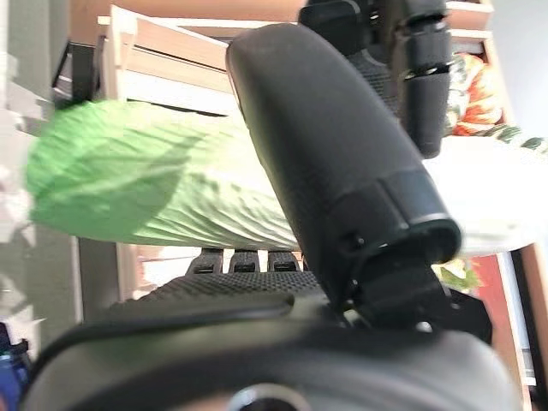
Prompt: For this photo, is the surface at (50, 75) or the surface at (473, 184) closer to the camera? Reply in plain English.
Response: The surface at (473, 184) is in front.

Prompt: The surface at (423, 60) — depth? Reply in plain English.
Response: Estimated at 13.5 cm.

Prompt: How do the surface at (222, 73) and the surface at (414, 88) compare, which is closer to the camera? Reply in plain English.
Response: That would be the surface at (414, 88).

Prompt: The surface at (392, 62) is how far from the camera? Reply in plain English.
Response: The camera is 14.8 cm from the surface at (392, 62).

Prompt: How far from the camera would you say the surface at (392, 47) is? Reply in plain English.
Response: Depth: 14.8 cm.

Prompt: Distance between the surface at (392, 47) and the surface at (50, 75) please
Reply in plain English.
Response: Around 88.2 cm.

Prompt: How far are the surface at (414, 88) and the surface at (473, 184) from each other? Reply in plain English.
Response: Straight line: 6.1 cm.

